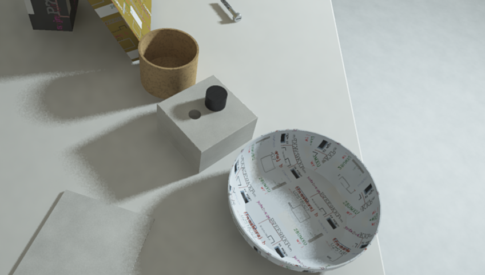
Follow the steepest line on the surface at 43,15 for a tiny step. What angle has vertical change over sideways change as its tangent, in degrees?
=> 90°
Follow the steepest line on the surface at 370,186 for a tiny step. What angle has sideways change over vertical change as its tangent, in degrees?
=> 7°
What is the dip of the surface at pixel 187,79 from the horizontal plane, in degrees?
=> 89°
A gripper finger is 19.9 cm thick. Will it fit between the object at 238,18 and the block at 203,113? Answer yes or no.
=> no
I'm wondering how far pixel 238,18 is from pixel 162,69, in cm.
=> 16.8 cm
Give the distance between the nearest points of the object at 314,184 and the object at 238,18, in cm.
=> 20.1 cm
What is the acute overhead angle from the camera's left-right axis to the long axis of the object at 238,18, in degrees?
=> 58°
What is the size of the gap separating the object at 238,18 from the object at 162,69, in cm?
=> 10.0 cm
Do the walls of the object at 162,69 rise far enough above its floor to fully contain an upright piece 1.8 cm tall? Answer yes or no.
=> yes
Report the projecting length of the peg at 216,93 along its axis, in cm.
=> 1.5 cm
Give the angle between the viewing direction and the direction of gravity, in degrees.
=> 37°
